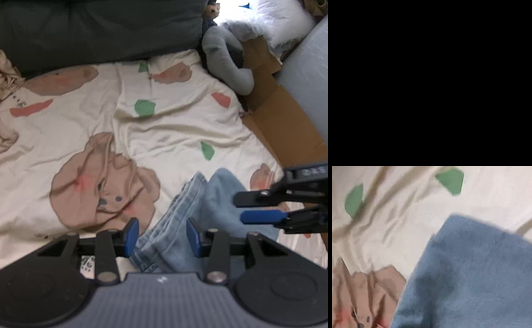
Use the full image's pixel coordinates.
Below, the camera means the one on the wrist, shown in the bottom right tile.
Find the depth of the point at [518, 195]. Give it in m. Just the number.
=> 0.276
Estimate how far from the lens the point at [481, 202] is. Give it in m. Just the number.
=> 0.295
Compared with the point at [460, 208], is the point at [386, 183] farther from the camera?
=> Yes
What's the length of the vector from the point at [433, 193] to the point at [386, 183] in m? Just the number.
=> 0.092
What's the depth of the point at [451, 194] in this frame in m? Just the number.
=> 0.316
